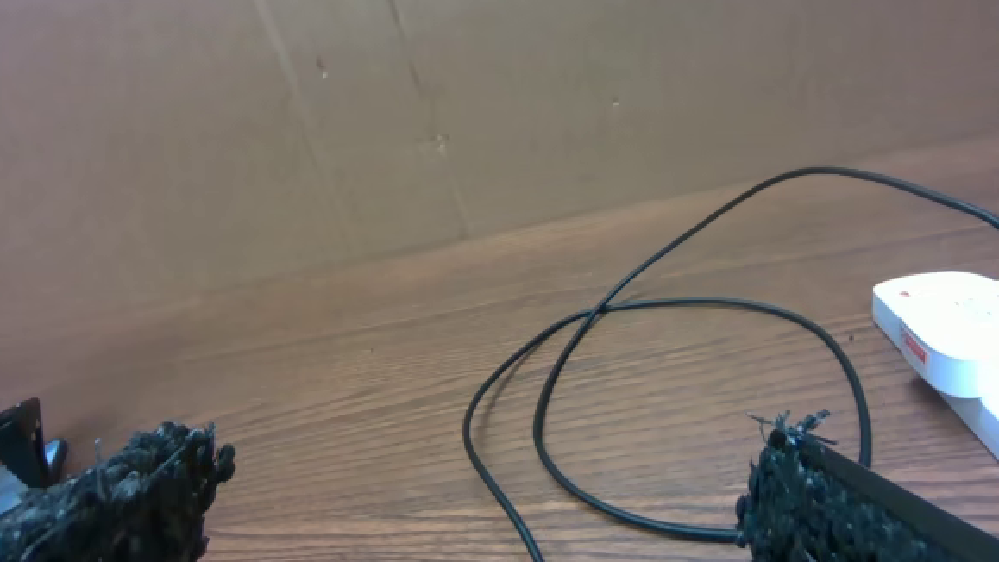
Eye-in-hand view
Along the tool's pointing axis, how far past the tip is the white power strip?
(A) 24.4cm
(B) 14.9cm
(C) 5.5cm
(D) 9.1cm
B
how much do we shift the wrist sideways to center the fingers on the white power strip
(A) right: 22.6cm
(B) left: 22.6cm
A
